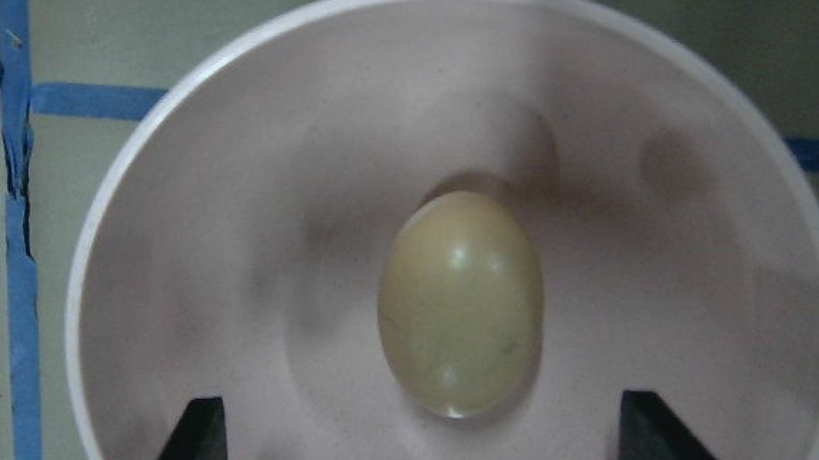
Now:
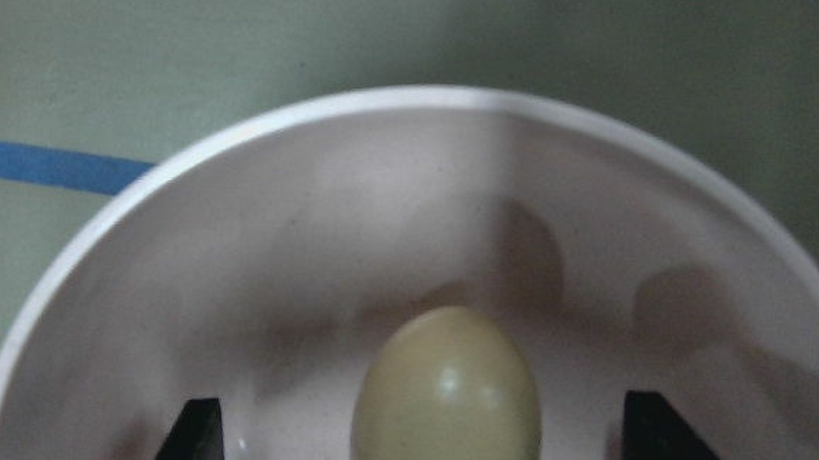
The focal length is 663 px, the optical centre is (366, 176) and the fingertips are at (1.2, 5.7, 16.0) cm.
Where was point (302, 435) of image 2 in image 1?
[337, 319]
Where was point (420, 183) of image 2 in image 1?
[426, 84]
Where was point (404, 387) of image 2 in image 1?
[420, 259]
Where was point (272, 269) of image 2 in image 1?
[298, 171]
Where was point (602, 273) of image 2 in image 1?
[593, 155]
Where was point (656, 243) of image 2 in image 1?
[643, 125]
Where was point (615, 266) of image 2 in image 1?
[605, 147]
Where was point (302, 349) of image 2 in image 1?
[331, 243]
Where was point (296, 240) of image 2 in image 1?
[318, 144]
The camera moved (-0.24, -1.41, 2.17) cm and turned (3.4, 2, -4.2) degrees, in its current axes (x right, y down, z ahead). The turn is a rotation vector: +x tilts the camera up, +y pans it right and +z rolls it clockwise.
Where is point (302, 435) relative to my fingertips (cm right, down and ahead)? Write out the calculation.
In image 1: (337, 319)
Lens distortion: small
With the camera's turn undone = (337, 319) rotated by (-3.4, -2, 4.2) degrees = (301, 358)
Shift in y = 358 - 435 = -77 px
Pixels from centre = 358 - 176 = 182 px
Depth = (focal length * move down - pixels from centre * move ahead) / shift = (663 * (-1.41) - 182 * 2.17) / (-77) = (-934.83 - 394.94) / (-77) = -1329.77 / (-77) = 17.3 cm
Right of the camera = (x - centre x) * depth / focal length = (302 - 366) * 17.3 / 663 = -1.7 cm
Down from the camera = (y - centre y) * depth / focal length = (435 - 176) * 17.3 / 663 = 6.8 cm
From the fingertips = (right, down, depth) - fingertips = (-1.7, 6.8, 17.3) - (1.2, 5.7, 16.0) = (-2.9, 1.1, 1.3) cm
Between the fingers? maybe
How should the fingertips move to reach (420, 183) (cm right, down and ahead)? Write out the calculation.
In image 1: (426, 84)
Lens distortion: small
With the camera's turn undone = (426, 84) rotated by (-3.4, -2, 4.2) degrees = (408, 128)
Shift in y = 128 - 183 = -55 px
Pixels from centre = 128 - 176 = -48 px
Depth = (focal length * move down - pixels from centre * move ahead) / shift = (663 * (-1.41) - (-48) * 2.17) / (-55) = (-934.83 - (-104.16)) / (-55) = -830.67 / (-55) = 15.1 cm
Right of the camera = (x - centre x) * depth / focal length = (420 - 366) * 15.1 / 663 = 1.2 cm
Down from the camera = (y - centre y) * depth / focal length = (183 - 176) * 15.1 / 663 = 0.2 cm
From the fingertips = (right, down, depth) - fingertips = (1.2, 0.2, 15.1) - (1.2, 5.7, 16.0) = (0.0, -5.5, -0.9) cm
Between the fingers? no
